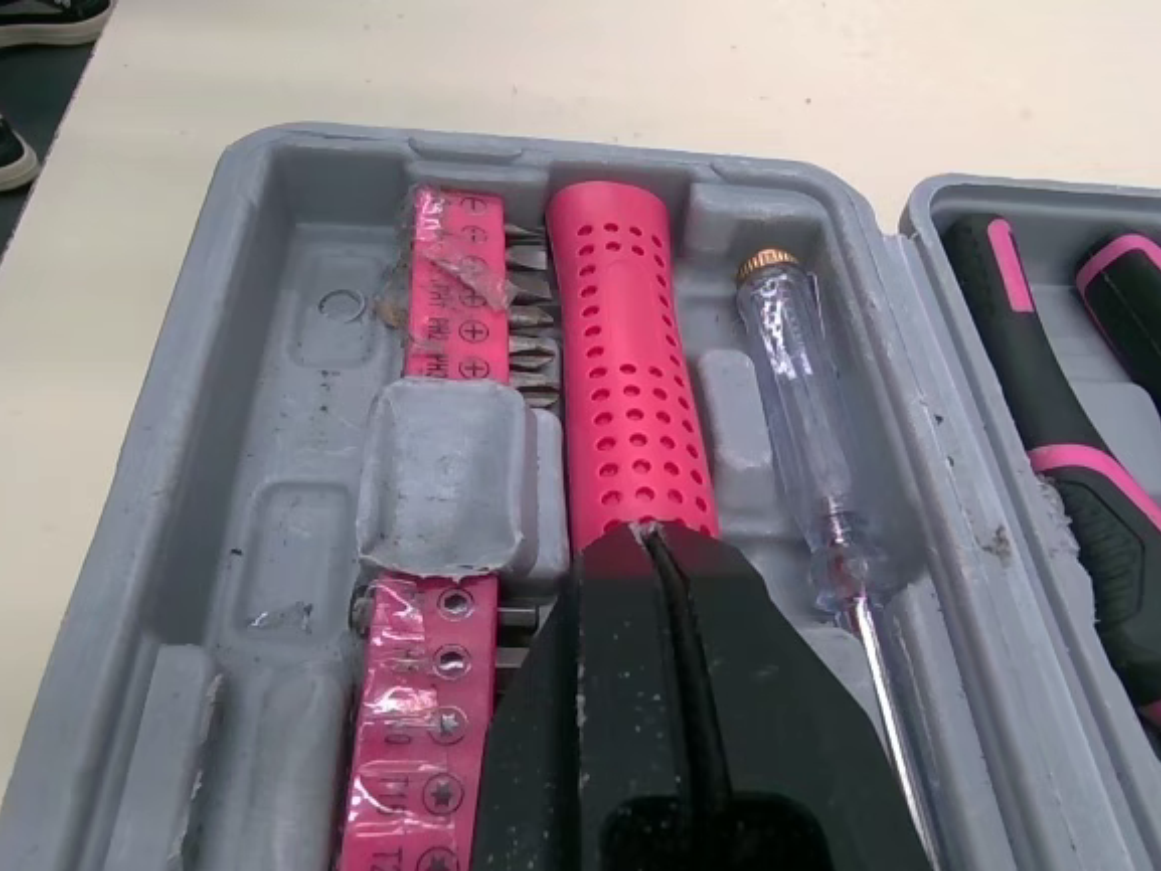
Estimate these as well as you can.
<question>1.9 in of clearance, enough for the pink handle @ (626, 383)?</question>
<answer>Yes.</answer>
